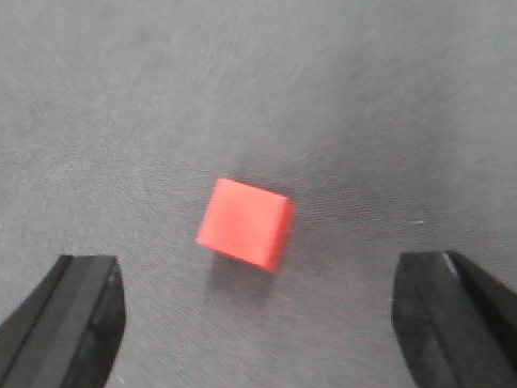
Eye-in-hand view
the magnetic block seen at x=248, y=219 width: 42 mm.
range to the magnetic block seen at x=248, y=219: 245 mm.
